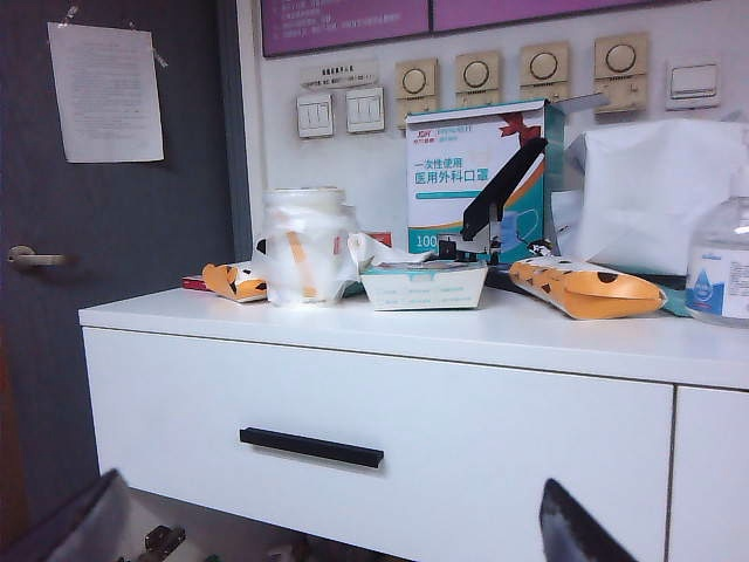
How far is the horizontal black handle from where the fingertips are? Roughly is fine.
17 inches

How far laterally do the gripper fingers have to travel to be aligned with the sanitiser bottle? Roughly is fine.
right 11 inches

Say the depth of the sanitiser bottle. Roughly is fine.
17 inches

